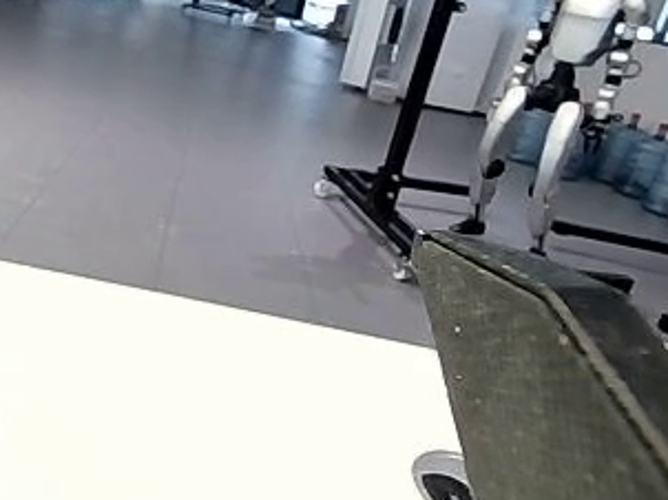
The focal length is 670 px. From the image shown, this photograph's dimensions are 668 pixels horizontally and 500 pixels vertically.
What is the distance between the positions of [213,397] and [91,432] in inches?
2.79

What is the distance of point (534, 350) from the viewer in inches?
3.00

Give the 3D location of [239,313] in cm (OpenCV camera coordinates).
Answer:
(-6.2, 4.1, 43.9)

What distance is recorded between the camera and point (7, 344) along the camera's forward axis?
340mm

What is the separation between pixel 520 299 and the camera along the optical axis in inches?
3.09

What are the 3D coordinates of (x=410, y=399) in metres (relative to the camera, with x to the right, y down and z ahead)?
(0.041, 0.085, 0.411)

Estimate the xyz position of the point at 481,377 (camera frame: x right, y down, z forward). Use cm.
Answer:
(1.7, 1.5, 8.7)

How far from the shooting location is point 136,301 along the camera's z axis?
0.415m

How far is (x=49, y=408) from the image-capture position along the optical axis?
12.21 inches

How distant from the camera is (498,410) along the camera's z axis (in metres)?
0.084

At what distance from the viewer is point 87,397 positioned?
0.325 meters

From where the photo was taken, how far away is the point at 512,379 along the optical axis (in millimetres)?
80

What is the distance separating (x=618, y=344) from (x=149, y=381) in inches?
12.32

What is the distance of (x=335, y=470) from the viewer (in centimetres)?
33.7

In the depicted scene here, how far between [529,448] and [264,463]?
0.264 metres
